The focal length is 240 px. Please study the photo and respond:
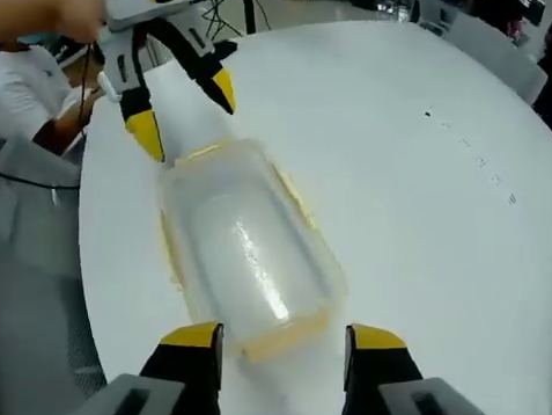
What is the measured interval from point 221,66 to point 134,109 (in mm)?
95

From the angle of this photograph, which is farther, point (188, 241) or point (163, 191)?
point (163, 191)

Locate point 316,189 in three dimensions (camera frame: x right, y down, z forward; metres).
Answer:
(0.047, -0.021, 0.280)

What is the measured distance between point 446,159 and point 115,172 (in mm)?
509

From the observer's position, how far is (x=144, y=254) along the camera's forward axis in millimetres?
252

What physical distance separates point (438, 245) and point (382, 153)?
142 mm

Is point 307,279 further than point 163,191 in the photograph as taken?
No

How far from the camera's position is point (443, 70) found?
1.463ft

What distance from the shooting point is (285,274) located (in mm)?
233

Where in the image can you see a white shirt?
(17, 96)

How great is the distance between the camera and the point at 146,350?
0.642 feet

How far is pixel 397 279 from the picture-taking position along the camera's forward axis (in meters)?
0.22

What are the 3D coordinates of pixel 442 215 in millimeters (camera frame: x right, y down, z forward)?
(205, 10, 250)

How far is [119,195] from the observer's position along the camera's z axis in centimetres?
29.9

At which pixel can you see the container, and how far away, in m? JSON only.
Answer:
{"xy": [249, 247], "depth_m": 0.250}

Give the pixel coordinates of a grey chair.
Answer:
[12,293]

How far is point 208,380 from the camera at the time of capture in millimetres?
63

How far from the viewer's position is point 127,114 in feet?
0.53

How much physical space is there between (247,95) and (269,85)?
0.05 metres

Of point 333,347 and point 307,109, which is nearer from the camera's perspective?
point 333,347
